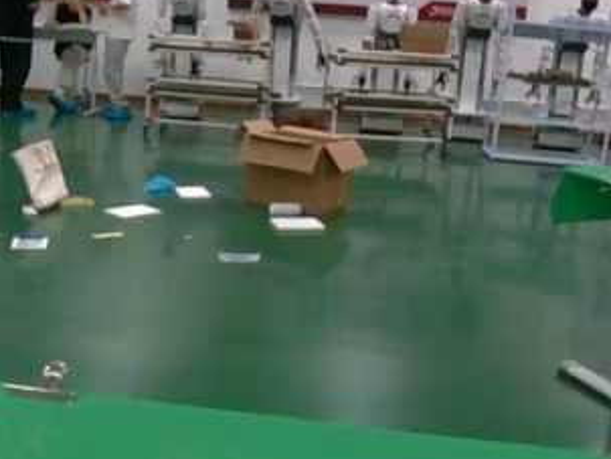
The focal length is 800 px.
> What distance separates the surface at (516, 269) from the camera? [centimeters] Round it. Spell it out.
Three hundred eighty centimetres
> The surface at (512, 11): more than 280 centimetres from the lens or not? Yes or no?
Yes
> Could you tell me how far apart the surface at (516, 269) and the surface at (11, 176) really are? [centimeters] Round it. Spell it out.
Two hundred ninety centimetres
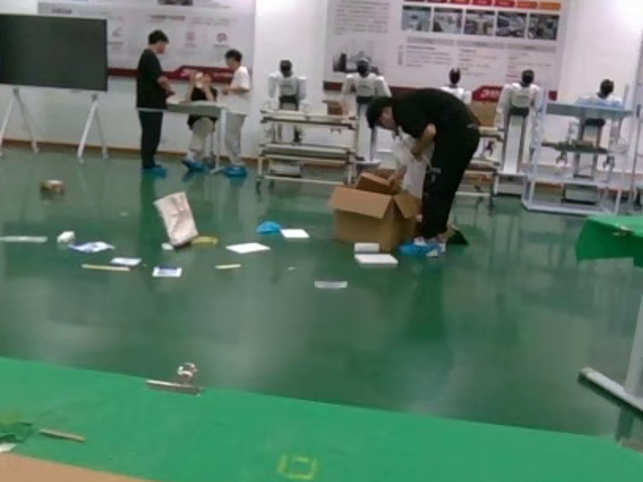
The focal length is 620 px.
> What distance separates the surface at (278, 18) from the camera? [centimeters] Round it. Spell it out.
Six hundred fifty-six centimetres
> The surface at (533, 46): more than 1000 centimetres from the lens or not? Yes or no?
No
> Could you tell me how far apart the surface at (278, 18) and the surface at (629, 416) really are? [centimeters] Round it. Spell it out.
Five hundred forty-two centimetres
